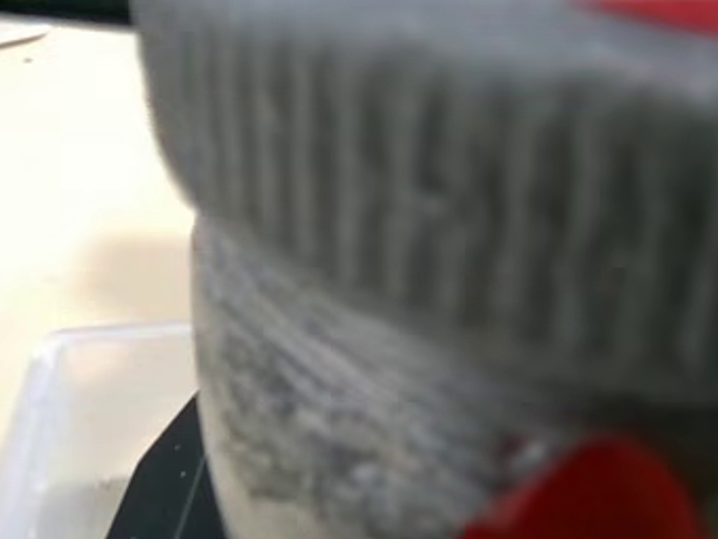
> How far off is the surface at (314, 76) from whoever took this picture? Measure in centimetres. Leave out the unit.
5.5
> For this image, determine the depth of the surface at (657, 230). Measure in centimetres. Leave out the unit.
4.9
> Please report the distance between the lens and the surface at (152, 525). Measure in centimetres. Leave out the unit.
6.9
